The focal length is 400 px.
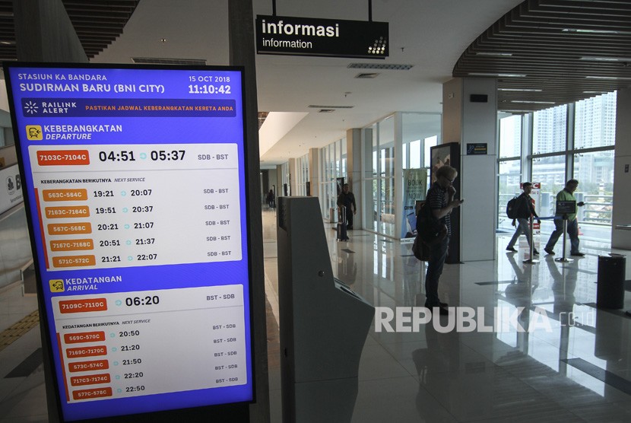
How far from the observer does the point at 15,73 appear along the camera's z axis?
125 centimetres

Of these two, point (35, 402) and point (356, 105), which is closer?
point (35, 402)

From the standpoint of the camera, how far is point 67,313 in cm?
137

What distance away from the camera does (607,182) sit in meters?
11.1

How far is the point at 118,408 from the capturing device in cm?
146

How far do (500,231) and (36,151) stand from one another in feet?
52.4

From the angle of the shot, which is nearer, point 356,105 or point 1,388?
point 1,388

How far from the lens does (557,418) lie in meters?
2.72

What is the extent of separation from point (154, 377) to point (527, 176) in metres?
15.2

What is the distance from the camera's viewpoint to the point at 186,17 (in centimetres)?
512

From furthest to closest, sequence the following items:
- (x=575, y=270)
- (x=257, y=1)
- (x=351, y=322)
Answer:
(x=575, y=270) → (x=257, y=1) → (x=351, y=322)

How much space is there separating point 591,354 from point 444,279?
3220 mm

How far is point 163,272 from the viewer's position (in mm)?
1417

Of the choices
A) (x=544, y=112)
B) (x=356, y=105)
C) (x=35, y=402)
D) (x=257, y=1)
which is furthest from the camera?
(x=544, y=112)

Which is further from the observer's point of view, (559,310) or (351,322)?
(559,310)

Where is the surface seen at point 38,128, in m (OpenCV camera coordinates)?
(-0.90, -0.27, 1.29)

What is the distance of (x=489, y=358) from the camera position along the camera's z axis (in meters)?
3.70

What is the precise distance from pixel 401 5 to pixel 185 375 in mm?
4961

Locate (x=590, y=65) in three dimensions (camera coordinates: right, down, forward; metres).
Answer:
(5.03, -2.68, 7.31)

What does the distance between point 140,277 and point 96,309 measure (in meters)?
0.18

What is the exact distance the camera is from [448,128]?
882cm

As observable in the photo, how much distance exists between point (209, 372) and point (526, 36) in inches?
251

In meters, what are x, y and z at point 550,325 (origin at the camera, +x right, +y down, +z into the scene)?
(2.66, 1.30, 4.53)
